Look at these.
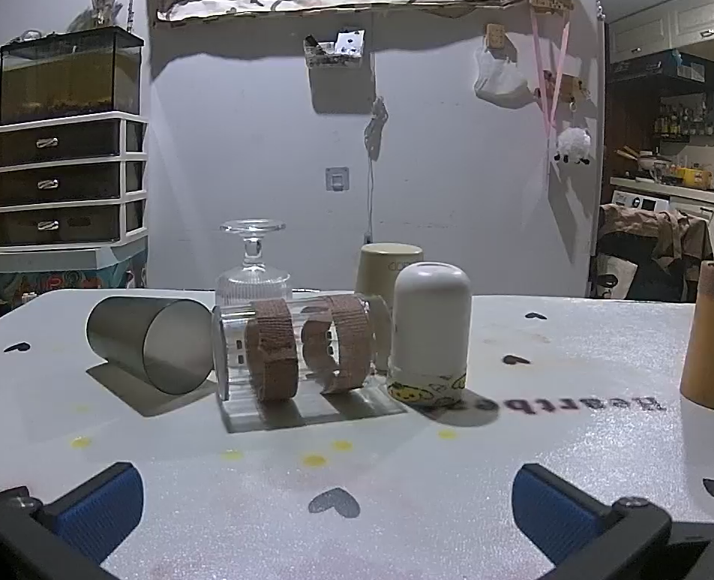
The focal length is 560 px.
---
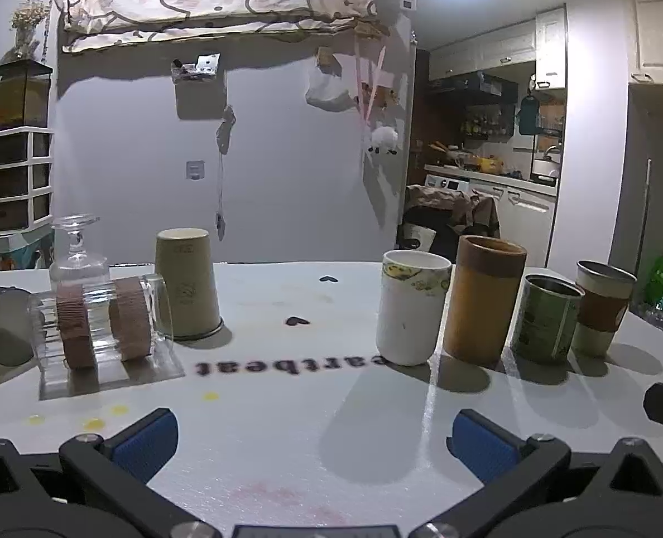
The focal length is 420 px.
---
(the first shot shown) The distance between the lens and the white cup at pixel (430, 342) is 16.5 inches.
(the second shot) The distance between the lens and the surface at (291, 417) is 11.8 inches.
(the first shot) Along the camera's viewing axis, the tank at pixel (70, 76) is 41.6 inches out.
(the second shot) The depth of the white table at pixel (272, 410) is 12.1 inches.
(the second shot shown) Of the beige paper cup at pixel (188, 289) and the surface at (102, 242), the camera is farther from the surface at (102, 242).
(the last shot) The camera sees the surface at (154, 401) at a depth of 11.8 inches.
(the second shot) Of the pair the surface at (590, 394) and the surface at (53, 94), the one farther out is the surface at (53, 94).
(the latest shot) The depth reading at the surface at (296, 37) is 44.7 inches.
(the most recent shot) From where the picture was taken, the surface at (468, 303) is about 15.7 inches away.
